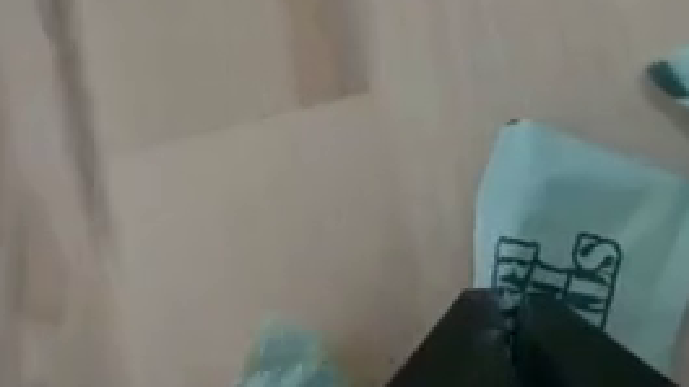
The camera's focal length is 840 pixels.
Input: I want to know how far the spot at pixel (107, 154) is from the camera. I need it in cm. Just the number.
Output: 12.9
Input: The spot at pixel (243, 115) — depth? I need it in cm. Just the number.
Output: 12.5
Input: need distance the spot at pixel (107, 154) to the spot at pixel (219, 333)
I need it in cm. Just the number.
Output: 3.2
